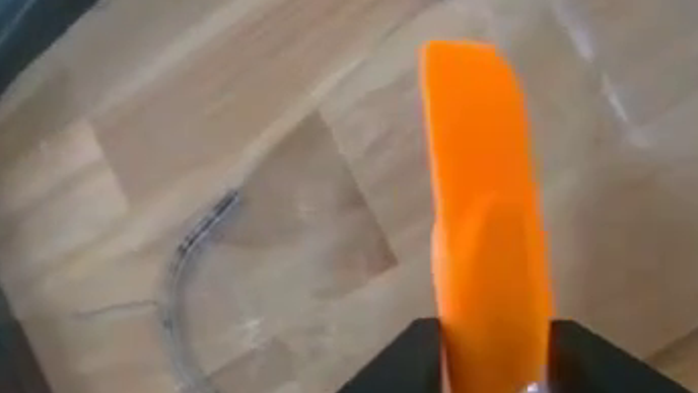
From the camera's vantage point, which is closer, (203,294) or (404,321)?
(404,321)

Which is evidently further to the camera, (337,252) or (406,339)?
(337,252)

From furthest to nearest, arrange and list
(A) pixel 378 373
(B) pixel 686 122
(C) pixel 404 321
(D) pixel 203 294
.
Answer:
(D) pixel 203 294
(C) pixel 404 321
(B) pixel 686 122
(A) pixel 378 373

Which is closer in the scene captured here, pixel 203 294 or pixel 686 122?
pixel 686 122

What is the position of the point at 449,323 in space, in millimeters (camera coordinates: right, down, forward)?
(15, 19, 96)

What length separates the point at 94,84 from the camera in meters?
0.18

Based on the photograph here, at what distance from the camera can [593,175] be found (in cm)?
12.6

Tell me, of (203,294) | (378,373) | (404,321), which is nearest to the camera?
(378,373)

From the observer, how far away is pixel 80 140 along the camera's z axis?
7.00 inches

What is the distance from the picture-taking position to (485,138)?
10.1 cm

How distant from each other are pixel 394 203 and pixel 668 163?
57mm

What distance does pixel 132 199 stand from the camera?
0.17 m

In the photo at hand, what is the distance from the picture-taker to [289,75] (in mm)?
154

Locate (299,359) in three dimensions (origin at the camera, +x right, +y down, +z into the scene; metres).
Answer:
(-0.011, 0.037, 0.151)

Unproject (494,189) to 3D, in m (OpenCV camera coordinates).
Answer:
(0.022, -0.001, 0.097)

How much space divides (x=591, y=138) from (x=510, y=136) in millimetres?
35

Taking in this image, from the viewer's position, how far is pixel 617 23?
126 millimetres

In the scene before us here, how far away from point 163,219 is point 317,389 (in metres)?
0.06

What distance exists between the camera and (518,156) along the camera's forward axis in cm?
10.0

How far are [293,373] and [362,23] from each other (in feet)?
0.26

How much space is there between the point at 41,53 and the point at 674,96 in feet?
0.51

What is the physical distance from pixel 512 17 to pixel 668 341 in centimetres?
7.2

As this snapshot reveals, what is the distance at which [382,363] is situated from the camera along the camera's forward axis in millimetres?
86
